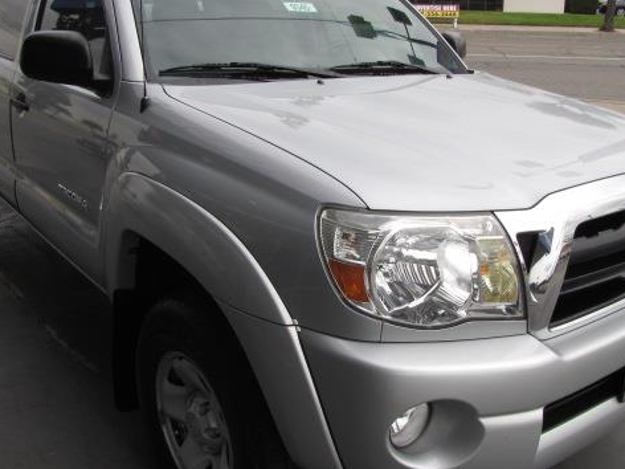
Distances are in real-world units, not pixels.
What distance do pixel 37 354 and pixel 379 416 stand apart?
242 cm

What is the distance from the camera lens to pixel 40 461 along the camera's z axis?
2870 millimetres

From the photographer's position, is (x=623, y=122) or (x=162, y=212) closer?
(x=162, y=212)

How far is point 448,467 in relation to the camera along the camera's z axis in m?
1.87

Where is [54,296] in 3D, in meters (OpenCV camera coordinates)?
(-1.44, 0.34, 4.42)

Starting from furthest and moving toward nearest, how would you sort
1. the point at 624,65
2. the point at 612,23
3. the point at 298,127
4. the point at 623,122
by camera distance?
the point at 612,23 > the point at 624,65 > the point at 623,122 > the point at 298,127

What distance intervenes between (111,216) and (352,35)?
4.38 feet

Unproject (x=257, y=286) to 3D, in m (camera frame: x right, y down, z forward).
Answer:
(-0.13, 0.13, 1.93)

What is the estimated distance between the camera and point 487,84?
3240 millimetres

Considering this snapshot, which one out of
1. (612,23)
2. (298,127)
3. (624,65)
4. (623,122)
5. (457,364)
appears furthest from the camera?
(612,23)

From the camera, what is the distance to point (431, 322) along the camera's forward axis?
1.84 meters

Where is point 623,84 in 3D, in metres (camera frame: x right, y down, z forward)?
(5.65, -2.74, 14.28)

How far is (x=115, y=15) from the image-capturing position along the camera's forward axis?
111 inches

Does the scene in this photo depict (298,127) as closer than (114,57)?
Yes

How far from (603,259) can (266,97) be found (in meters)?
1.17

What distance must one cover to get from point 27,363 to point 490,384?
2.50m

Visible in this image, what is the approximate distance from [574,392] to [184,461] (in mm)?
1230

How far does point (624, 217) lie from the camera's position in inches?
84.5

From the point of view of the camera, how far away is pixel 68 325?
4.04 m

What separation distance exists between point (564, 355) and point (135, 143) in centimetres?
144

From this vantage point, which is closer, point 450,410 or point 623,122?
point 450,410

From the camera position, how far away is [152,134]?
2.44m

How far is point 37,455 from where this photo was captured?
291cm
